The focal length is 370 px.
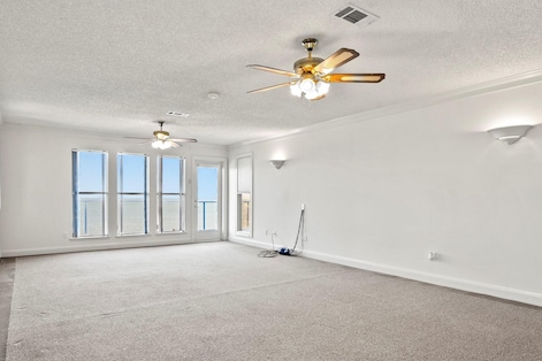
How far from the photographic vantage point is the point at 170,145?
7245mm

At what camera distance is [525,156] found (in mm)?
4362

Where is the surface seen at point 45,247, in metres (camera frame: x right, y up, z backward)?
(-4.50, -1.35, -7.08)

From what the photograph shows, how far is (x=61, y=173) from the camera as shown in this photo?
7350mm

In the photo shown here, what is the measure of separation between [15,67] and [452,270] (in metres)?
5.80

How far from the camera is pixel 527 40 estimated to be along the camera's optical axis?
3439 millimetres

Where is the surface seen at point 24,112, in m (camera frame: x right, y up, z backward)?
(-4.06, 1.12, -5.92)

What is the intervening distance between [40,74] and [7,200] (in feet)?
12.7

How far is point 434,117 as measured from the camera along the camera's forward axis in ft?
17.3

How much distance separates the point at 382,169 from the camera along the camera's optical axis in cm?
590

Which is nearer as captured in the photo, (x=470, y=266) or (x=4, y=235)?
(x=470, y=266)

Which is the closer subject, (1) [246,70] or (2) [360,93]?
(1) [246,70]

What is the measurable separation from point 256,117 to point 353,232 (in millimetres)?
2579

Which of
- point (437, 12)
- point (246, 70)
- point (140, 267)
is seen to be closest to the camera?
point (437, 12)

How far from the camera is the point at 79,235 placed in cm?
763

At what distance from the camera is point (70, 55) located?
3585 millimetres

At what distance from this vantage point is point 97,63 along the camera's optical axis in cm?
380

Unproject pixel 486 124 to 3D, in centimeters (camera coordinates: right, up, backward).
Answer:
(266, 68, -471)

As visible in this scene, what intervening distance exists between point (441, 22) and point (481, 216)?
106 inches

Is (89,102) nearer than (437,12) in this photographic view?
No

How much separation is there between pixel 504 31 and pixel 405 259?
10.9 ft

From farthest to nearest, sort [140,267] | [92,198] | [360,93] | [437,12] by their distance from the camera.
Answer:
[92,198] > [140,267] > [360,93] > [437,12]

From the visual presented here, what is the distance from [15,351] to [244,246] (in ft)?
19.8
